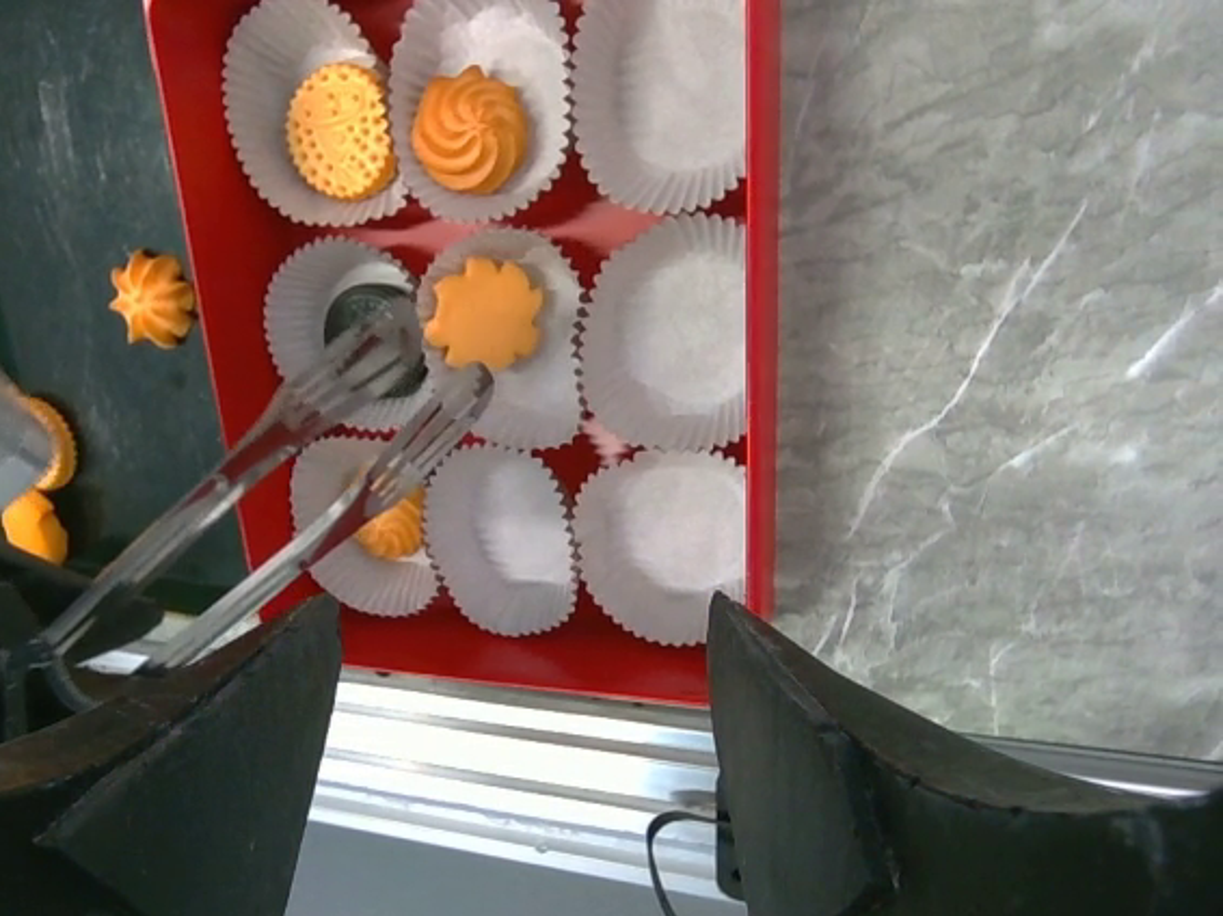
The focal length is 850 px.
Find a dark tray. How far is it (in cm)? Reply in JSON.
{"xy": [16, 106], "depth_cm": 38.2}
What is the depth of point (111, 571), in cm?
26.5
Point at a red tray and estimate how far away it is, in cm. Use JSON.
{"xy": [240, 238], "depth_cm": 32.4}
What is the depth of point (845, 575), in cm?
32.3
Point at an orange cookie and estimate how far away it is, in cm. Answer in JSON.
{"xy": [338, 117], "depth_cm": 31.8}
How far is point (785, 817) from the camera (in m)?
0.096
